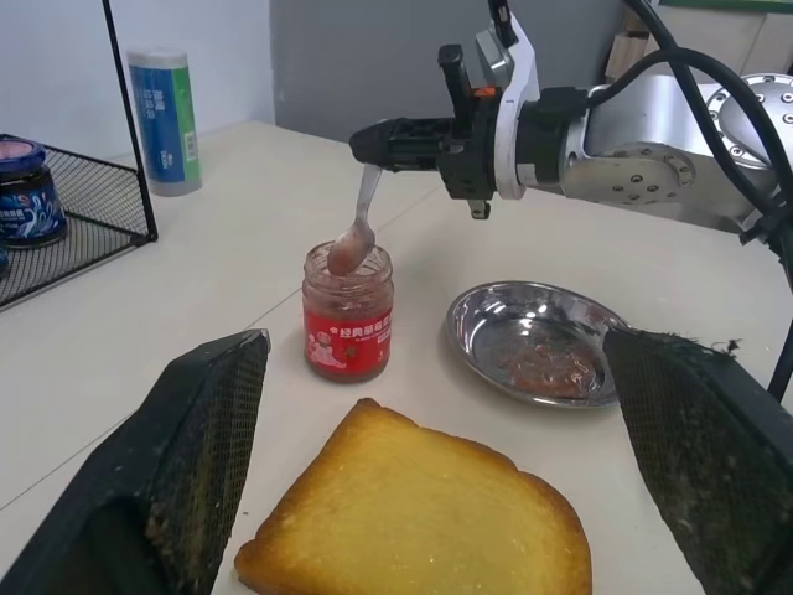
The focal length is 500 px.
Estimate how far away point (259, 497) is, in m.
0.25
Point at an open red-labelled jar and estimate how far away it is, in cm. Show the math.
Location: (347, 310)
Endpoints: (304, 311), (390, 311)
Size in pixels = 390 - 304 = 86 px
True size ≈ 5.3 cm
Depth = focal length * true size / size in pixels = 500 * 5.3 / 86 = 30.8 cm
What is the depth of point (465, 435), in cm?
29.6
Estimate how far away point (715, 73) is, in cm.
20.5
